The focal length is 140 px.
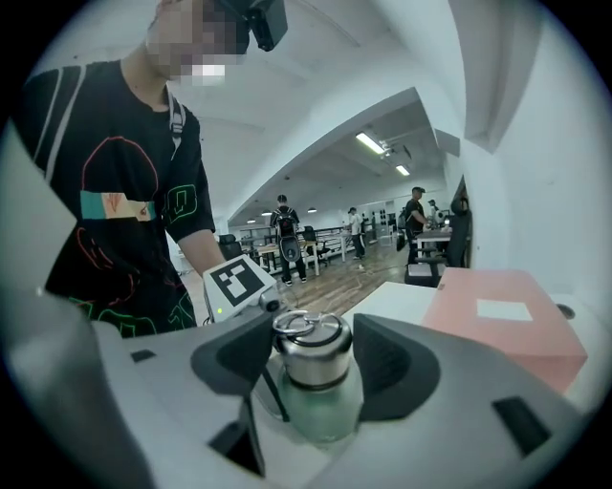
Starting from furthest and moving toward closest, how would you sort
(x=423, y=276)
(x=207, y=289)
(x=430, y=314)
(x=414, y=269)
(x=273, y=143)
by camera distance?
(x=273, y=143) > (x=414, y=269) > (x=423, y=276) > (x=430, y=314) > (x=207, y=289)

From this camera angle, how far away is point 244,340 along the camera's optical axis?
6.2 cm

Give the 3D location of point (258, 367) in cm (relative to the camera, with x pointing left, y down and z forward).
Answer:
(3.1, 7.5, 6.8)

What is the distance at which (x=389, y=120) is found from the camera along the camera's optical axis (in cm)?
216.5

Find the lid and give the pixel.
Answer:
(299,324)

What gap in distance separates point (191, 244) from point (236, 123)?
10.965 ft

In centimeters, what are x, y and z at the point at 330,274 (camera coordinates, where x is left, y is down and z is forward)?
(-41.8, 68.2, 306.3)

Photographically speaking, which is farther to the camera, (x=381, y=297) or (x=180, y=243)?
(x=381, y=297)

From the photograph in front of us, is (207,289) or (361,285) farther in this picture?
(361,285)

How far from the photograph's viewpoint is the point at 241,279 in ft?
0.557

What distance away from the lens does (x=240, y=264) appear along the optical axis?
18.4 cm

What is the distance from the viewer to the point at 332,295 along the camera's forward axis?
2.065m

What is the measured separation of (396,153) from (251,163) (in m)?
3.946

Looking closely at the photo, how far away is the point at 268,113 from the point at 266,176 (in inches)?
50.28

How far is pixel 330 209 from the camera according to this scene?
5.134 m

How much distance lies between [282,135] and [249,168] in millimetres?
1779

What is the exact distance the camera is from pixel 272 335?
87 mm

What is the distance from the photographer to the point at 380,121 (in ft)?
7.335
